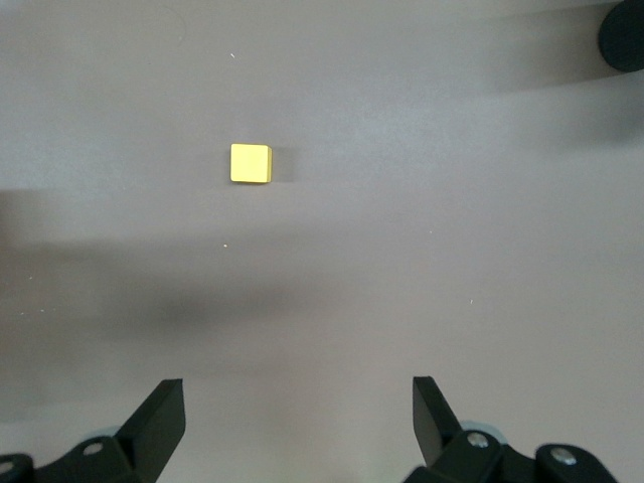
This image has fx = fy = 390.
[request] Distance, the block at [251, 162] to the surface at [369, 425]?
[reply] 458 mm
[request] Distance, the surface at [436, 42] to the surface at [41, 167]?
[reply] 605 mm
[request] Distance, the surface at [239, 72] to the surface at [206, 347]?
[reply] 421 mm
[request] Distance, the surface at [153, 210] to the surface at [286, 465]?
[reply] 470 mm
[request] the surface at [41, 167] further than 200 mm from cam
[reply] Yes
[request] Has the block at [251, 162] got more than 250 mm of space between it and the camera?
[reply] Yes
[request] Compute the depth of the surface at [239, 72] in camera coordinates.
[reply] 554 mm
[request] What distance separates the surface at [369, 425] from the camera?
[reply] 639 mm
